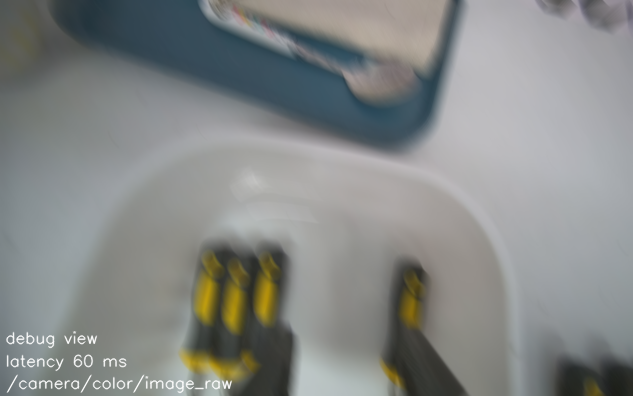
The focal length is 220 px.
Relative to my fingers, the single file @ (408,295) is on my right.
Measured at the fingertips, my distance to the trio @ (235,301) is 66 millimetres.
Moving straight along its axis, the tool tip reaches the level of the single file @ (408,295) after 35 millimetres.
